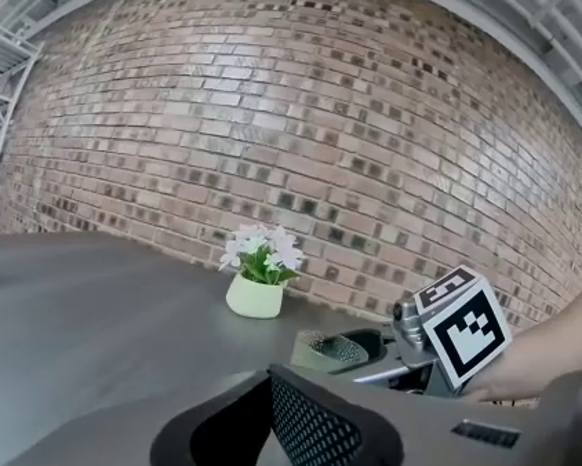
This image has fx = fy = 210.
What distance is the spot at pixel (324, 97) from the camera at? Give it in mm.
679 mm.

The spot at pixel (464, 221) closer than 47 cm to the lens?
No.

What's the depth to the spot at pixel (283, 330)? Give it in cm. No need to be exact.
41 cm.

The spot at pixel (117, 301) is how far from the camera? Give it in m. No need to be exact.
0.28 m.

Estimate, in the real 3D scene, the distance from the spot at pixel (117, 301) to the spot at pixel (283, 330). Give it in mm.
328 mm.

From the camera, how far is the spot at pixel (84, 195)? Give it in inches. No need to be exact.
27 in.

